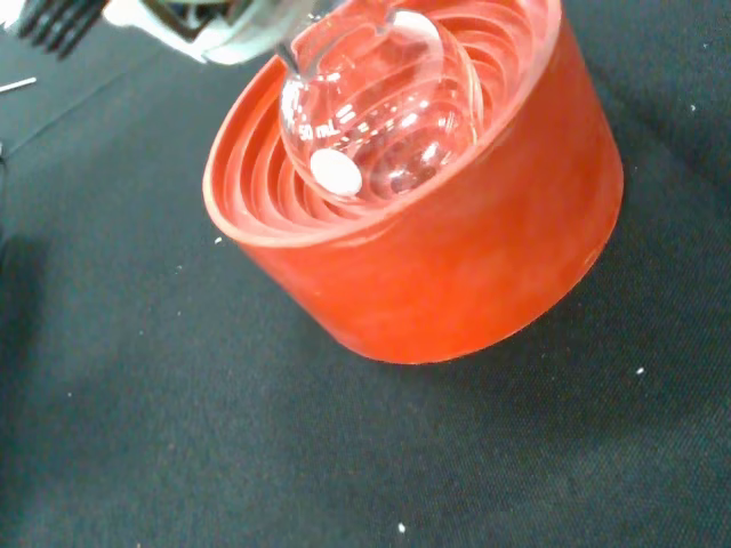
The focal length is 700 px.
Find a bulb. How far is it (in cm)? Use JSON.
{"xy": [382, 102], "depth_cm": 15.8}
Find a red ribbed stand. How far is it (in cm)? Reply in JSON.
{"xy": [425, 276], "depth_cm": 14.6}
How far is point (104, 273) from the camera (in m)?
0.28
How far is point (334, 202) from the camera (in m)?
0.17
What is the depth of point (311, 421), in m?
0.18
